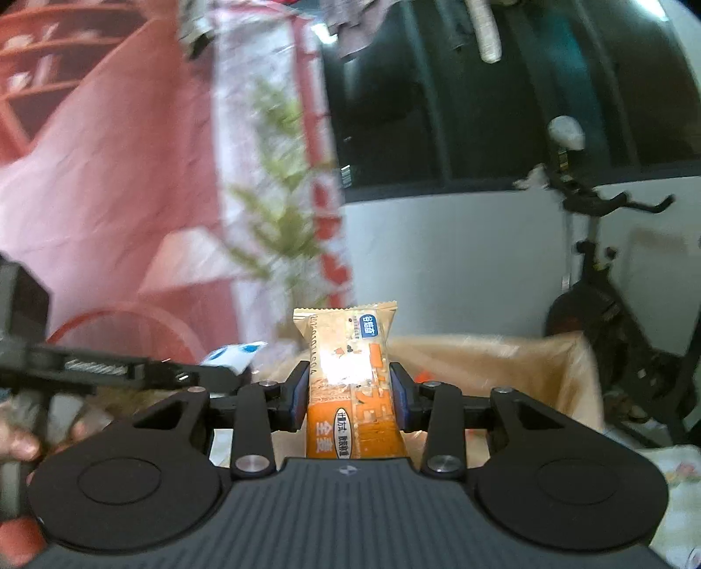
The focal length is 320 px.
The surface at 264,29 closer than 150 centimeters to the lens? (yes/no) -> Yes
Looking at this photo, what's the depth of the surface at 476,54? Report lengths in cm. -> 137.2 centimeters from the camera.
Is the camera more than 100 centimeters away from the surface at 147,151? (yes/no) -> No
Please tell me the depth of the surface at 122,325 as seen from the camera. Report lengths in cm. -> It's 51.7 centimeters away.
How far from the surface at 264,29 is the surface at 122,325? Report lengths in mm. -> My estimate is 886 millimeters.
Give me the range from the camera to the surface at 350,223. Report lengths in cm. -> Maybe 123.1 centimeters.
